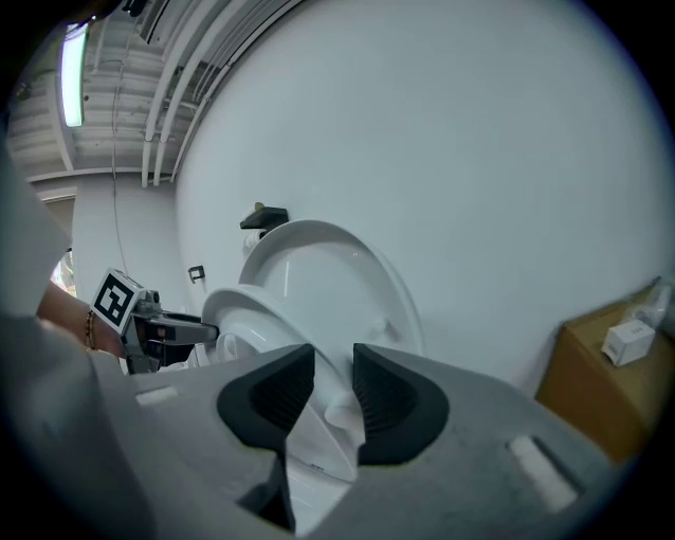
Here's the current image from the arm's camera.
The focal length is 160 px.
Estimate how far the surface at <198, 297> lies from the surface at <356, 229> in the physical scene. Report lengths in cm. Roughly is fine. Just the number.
180
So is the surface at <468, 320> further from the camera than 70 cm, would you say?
nope
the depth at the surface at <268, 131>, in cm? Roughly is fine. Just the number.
49
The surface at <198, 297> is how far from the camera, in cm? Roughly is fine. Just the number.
133
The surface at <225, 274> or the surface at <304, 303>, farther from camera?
surface at <225, 274>
